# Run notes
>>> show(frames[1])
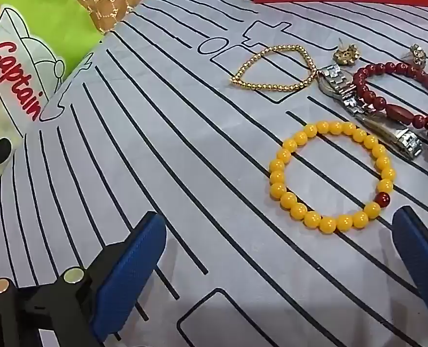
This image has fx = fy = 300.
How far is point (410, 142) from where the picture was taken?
13.0 centimeters

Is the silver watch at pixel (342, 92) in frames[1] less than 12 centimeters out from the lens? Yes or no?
no

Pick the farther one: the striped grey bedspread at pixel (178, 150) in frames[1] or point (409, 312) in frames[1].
the striped grey bedspread at pixel (178, 150) in frames[1]

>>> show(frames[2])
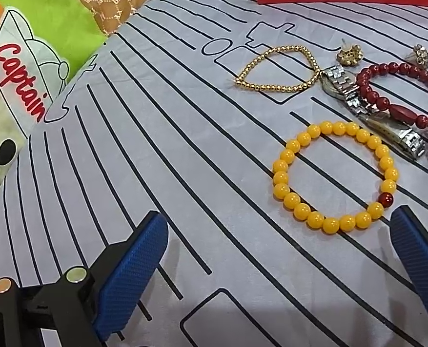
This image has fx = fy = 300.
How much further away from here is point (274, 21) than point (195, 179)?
7.3 centimeters

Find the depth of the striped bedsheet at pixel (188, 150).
17.7 centimeters

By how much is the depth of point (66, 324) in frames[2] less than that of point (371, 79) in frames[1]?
10.7 centimeters

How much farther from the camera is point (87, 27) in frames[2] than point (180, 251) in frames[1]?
19.3 centimeters

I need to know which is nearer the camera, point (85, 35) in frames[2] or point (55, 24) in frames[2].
point (55, 24) in frames[2]

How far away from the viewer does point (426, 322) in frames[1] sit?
8.7 centimeters

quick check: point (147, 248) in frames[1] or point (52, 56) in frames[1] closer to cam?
point (147, 248) in frames[1]

